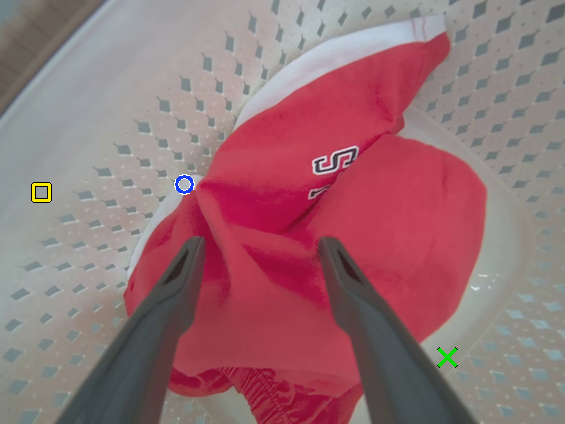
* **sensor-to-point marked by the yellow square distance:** 10 cm
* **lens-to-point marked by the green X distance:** 20 cm
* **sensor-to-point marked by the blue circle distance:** 16 cm
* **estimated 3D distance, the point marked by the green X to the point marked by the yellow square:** 24 cm
